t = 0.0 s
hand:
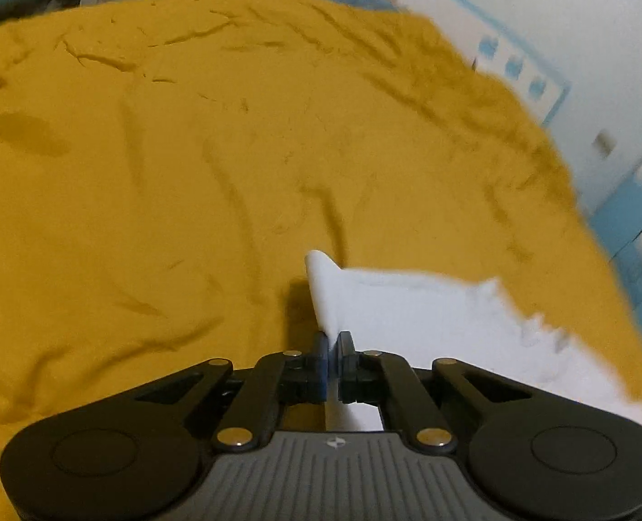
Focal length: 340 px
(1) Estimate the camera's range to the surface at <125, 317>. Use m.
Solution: 0.156 m
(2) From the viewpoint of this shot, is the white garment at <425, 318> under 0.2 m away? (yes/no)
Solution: No
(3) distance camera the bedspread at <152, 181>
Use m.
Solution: 0.220 m
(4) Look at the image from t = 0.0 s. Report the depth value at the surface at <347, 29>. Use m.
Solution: 0.840 m
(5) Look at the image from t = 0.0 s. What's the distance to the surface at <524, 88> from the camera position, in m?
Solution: 1.339 m
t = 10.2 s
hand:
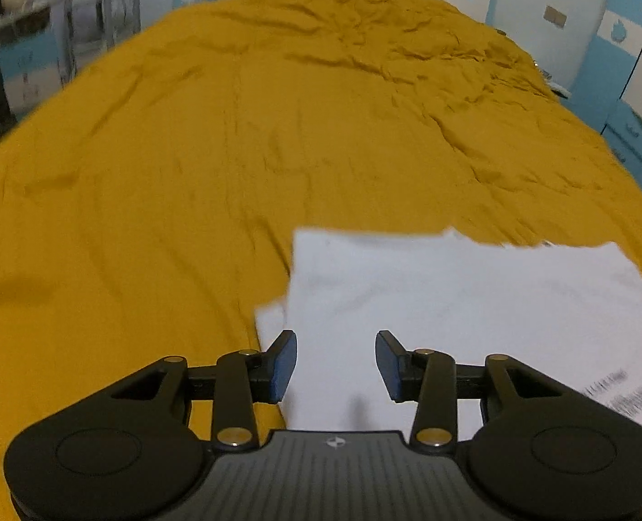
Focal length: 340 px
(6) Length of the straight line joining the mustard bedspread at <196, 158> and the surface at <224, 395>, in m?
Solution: 0.380 m
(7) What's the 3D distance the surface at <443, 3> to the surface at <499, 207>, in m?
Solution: 1.245 m
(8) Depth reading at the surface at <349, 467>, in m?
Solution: 0.054 m
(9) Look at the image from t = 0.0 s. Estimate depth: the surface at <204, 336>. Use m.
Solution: 0.175 m
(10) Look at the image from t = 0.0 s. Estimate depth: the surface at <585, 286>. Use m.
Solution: 0.543 m
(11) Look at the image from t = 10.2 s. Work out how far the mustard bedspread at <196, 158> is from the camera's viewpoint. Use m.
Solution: 0.394 m
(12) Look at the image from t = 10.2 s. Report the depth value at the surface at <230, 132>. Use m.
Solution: 0.447 m
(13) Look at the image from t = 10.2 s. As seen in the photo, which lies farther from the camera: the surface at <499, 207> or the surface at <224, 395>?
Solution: The surface at <499, 207>
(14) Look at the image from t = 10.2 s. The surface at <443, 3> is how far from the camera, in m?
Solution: 1.062 m
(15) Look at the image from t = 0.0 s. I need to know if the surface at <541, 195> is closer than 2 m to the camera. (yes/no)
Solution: Yes
